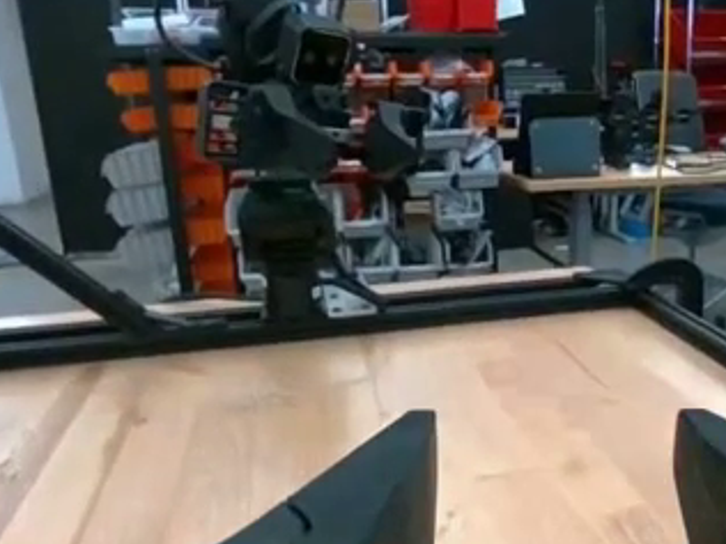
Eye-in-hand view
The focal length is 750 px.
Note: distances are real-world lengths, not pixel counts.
As the crow flies, point (19, 157) to point (587, 136) is 4.06 meters.
Of the two, point (19, 157) and point (127, 340), the one nearest the camera is point (127, 340).
Along the camera's viewing axis, point (125, 428) is 0.59 meters out.
Point (416, 14) has a depth from the camera of 2.40 meters.
The distance between the camera and point (676, 249) comes out to 3.50 meters.
The distance between the camera and point (587, 136) comes out to 2.36 meters.
The depth of point (157, 276) is 2.99 meters.
